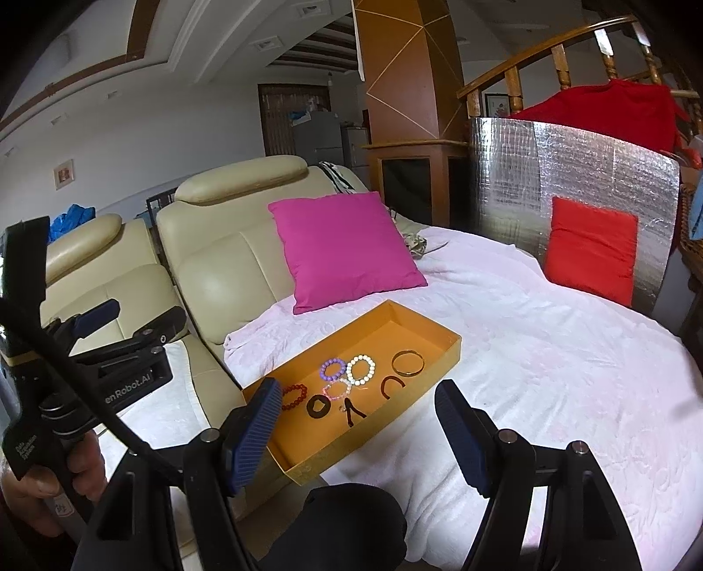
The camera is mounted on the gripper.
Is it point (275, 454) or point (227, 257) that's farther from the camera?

Point (227, 257)

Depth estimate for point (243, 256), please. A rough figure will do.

73 centimeters

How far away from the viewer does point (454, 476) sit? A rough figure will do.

30 centimeters

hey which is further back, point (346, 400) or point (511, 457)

Point (346, 400)

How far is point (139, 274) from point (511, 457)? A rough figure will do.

98 centimeters

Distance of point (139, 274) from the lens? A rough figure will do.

67 centimeters

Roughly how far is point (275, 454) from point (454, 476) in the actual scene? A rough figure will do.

26 centimeters

